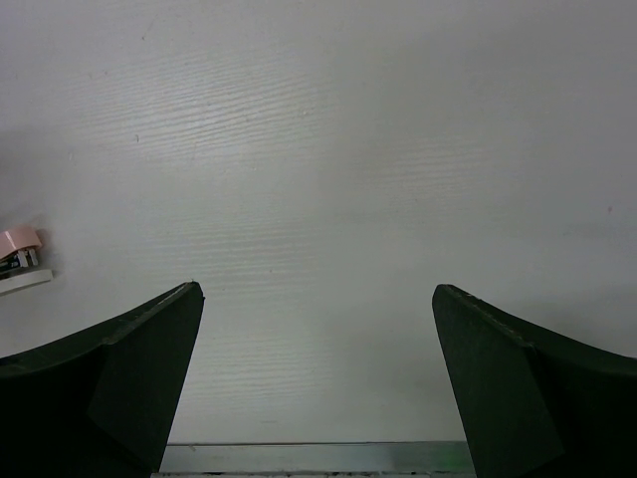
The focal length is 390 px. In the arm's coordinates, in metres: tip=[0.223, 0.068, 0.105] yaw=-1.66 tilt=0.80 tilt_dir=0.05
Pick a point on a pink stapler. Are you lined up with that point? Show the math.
Pink stapler: at (21, 271)
Spot straight below the gripper: (341, 258)
Offset right in the picture ≈ -0.226 m
Offset up in the picture ≈ -0.009 m
Picture right, in the arm's axes = (cos(yaw), sin(yaw)) = (cos(-1.66), sin(-1.66)) = (-0.089, -0.996)
Picture up, in the arm's axes = (-sin(yaw), cos(yaw)) = (0.996, -0.089)
Move = offset right × picture right + offset up × picture up = -0.226 × (-0.089, -0.996) + (-0.009) × (0.996, -0.089) = (0.011, 0.226) m
Goal = tip + move = (0.223, 0.068) + (0.011, 0.226) = (0.234, 0.294) m
Distance to move = √(0.011² + 0.226²) = 0.226 m
Lined up (within 0.02 m)? 0.226 ≥ 0.02, so no
